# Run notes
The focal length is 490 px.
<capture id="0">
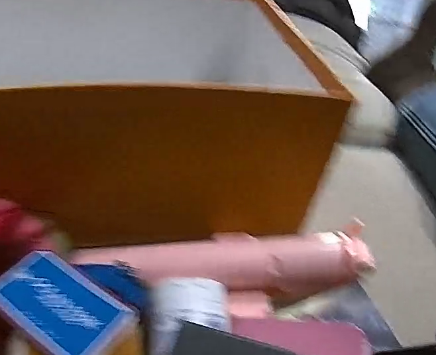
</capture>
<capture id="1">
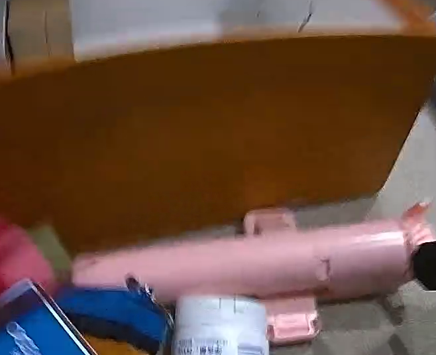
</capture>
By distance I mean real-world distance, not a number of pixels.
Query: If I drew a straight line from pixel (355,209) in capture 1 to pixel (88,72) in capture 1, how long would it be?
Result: 19 centimeters.
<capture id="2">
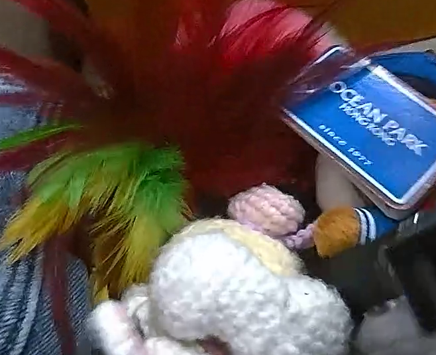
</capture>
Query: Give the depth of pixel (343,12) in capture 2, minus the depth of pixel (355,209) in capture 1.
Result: -7 centimeters.
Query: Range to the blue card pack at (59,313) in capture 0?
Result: 20 centimeters.
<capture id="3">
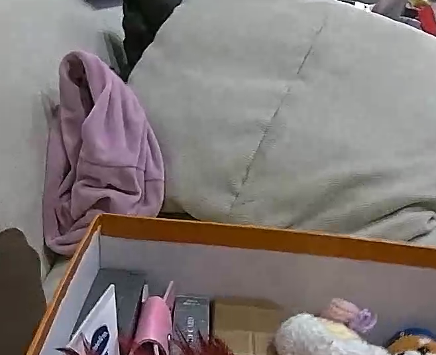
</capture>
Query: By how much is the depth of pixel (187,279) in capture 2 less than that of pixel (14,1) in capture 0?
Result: 26 centimeters.
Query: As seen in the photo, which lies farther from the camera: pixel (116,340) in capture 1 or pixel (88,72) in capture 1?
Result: Pixel (116,340) in capture 1.
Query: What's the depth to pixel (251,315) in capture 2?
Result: 11 centimeters.
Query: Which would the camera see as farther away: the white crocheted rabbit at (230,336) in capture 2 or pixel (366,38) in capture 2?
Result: Pixel (366,38) in capture 2.
